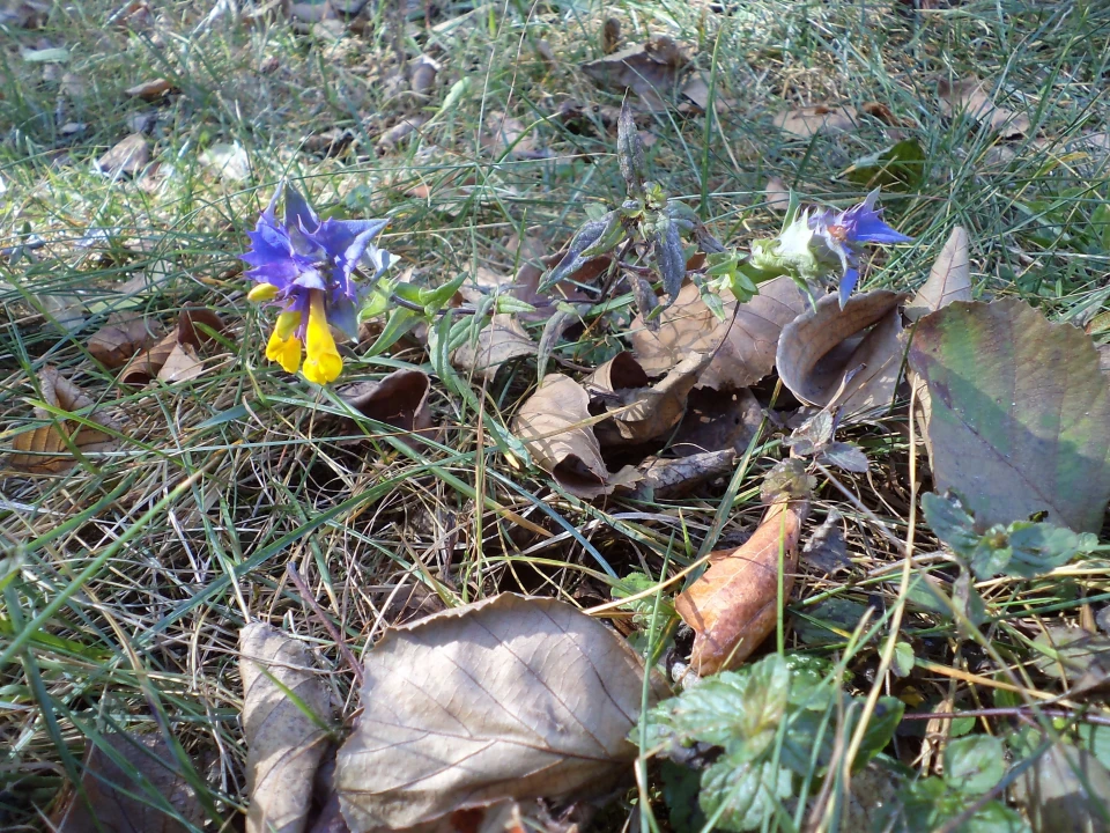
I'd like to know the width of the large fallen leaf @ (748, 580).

Close to 0.8 inches.

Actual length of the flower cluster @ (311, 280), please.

I'd guess 2.1 inches.

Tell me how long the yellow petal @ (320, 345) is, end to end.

That's around 1.0 inches.

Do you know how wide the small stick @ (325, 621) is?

That'd be about 0.1 inches.

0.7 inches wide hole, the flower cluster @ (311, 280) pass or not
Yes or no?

no

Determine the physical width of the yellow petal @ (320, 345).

0.3 inches, roughly.

